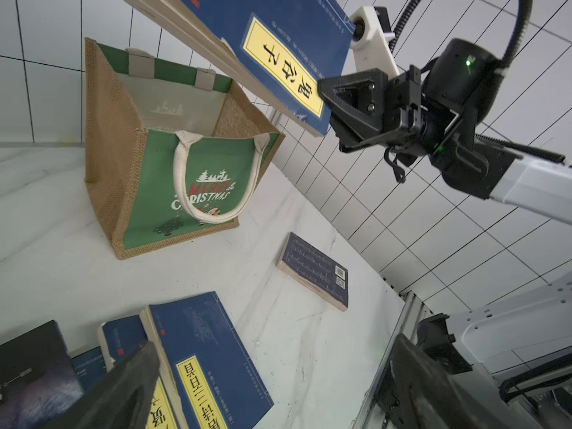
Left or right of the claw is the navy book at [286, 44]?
right
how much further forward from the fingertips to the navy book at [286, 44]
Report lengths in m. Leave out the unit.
0.185
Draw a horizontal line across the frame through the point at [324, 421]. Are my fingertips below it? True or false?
false
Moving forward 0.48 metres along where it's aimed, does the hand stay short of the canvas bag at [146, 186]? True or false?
false
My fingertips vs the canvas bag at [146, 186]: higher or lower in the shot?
lower
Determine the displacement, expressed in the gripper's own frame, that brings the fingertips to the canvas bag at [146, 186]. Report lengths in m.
left 0.165, then down 0.024, then forward 0.240
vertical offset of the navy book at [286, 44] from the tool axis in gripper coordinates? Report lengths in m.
up 0.118
